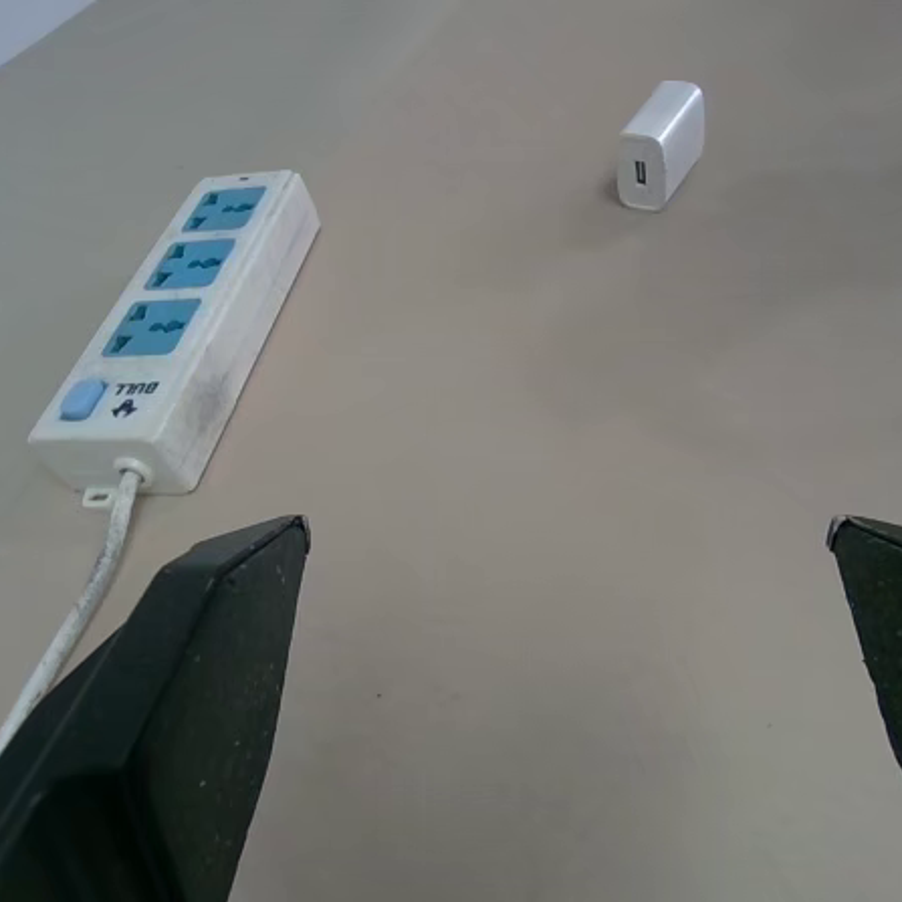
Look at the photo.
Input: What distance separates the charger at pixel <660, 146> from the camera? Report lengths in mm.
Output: 326 millimeters
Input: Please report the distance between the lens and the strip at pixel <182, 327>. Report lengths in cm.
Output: 30 centimeters
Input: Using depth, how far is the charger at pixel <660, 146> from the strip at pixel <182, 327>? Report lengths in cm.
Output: 20 centimeters
